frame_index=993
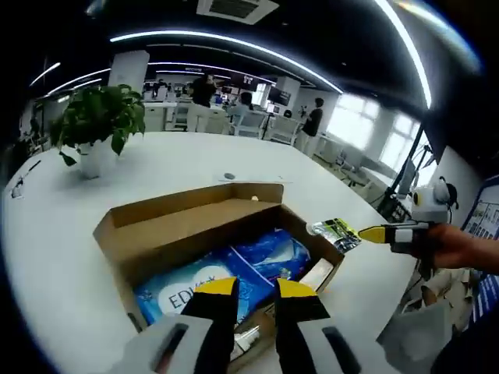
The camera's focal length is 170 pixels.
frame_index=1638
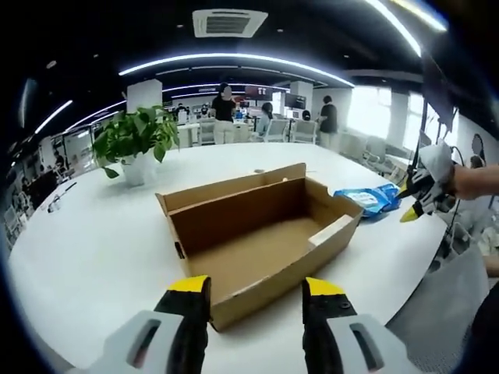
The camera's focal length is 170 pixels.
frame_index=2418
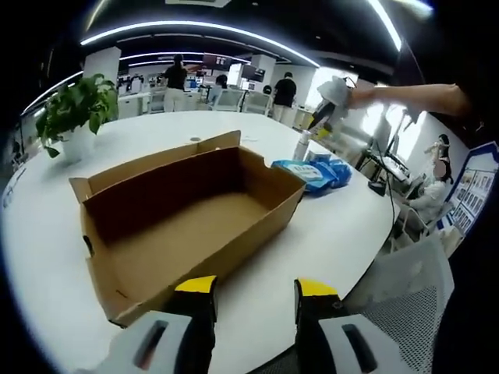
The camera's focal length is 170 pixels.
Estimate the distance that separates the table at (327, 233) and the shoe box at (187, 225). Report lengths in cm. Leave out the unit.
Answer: 25.9
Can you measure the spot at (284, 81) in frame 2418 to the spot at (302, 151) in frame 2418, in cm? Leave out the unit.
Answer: 305.7
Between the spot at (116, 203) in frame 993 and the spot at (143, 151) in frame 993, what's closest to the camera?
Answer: spot at (116, 203) in frame 993
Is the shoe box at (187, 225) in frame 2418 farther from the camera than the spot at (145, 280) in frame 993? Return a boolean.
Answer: True
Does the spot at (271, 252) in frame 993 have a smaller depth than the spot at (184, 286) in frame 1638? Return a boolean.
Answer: False
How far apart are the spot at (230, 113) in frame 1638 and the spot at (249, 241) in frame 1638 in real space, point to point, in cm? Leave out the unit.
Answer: 271.1
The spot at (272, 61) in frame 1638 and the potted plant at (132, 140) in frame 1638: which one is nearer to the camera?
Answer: potted plant at (132, 140) in frame 1638
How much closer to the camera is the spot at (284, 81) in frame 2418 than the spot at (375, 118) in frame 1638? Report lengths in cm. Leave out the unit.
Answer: 44.3
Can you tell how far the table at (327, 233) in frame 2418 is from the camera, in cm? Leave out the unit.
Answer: 30.4
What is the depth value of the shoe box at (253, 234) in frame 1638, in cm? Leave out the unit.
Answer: 31.9
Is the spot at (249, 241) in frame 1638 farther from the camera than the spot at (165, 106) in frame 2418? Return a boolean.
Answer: False
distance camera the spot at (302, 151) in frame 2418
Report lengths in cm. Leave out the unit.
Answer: 47.9
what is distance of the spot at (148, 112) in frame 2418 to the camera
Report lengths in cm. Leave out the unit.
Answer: 214.4
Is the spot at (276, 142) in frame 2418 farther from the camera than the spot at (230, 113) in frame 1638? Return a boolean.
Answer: False
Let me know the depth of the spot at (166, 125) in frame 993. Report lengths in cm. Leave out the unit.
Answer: 255.9
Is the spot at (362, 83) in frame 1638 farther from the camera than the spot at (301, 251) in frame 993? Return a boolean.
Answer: True
